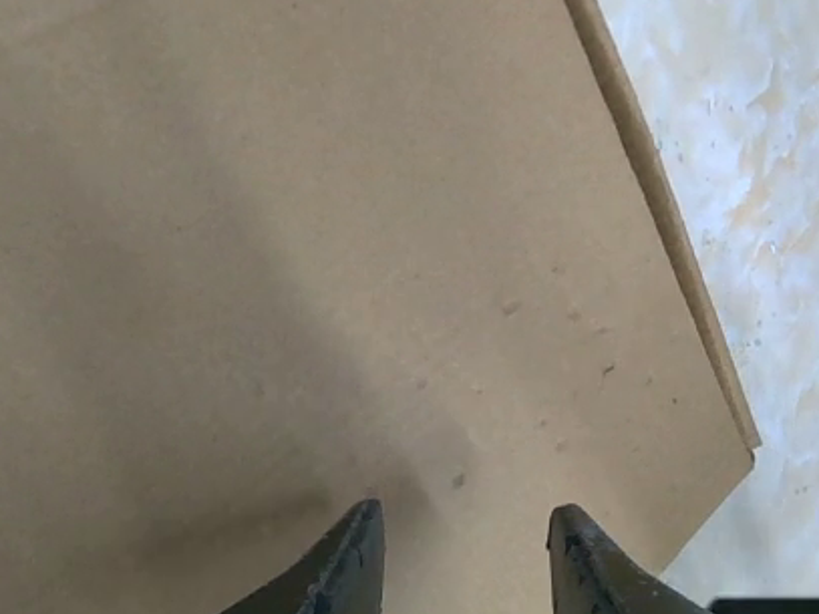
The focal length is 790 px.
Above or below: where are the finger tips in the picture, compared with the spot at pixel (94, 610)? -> Above
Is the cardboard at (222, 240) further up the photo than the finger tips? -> Yes
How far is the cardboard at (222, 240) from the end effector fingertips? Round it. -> Approximately 7 centimeters
